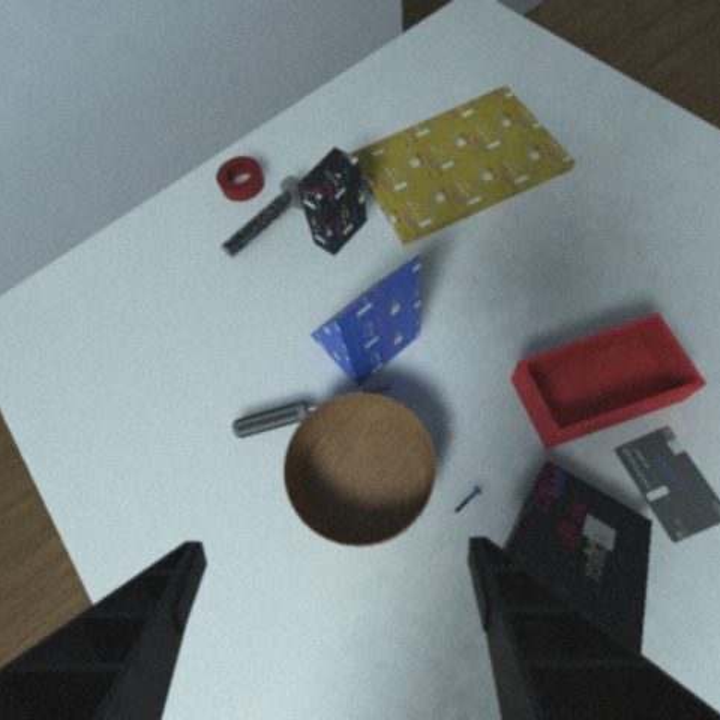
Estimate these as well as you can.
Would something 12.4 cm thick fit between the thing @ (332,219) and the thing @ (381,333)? nope
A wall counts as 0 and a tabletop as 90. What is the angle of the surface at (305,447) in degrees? 11°
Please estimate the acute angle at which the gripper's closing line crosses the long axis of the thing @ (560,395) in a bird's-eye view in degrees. 17°
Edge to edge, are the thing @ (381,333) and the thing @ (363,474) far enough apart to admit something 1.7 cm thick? yep
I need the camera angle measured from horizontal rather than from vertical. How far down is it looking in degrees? 65°
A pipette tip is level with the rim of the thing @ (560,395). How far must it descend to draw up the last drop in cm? 3.8 cm
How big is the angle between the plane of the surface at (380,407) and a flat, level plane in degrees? 83°
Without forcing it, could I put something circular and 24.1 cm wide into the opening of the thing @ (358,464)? nope
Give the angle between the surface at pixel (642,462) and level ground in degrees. 0°
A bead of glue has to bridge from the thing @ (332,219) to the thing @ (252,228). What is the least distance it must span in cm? 3.5 cm
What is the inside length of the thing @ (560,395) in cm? 12.4 cm
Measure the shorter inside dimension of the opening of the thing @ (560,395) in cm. 6.3 cm
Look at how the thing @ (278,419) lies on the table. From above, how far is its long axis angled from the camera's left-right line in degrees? 14°
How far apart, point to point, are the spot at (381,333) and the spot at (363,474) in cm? 12.9 cm
